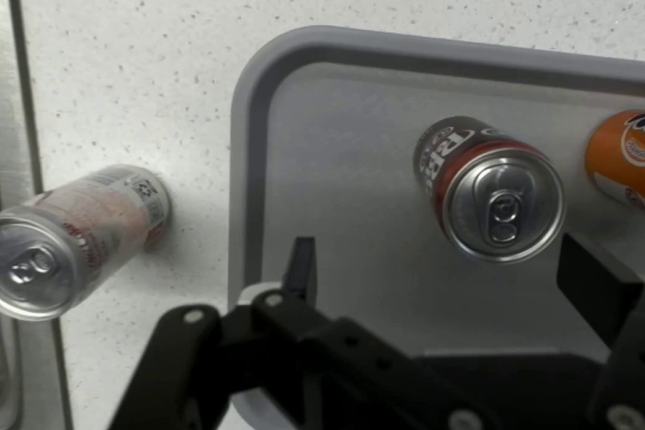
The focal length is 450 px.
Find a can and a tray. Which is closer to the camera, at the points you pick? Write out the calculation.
Can: pixel (487, 177), depth ≈ 19.9 cm
Tray: pixel (344, 89), depth ≈ 29.0 cm
Depths: 19.9 < 29.0
Closer to the camera: can
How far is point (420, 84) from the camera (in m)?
0.290
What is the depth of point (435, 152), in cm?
24.5
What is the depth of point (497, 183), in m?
0.199
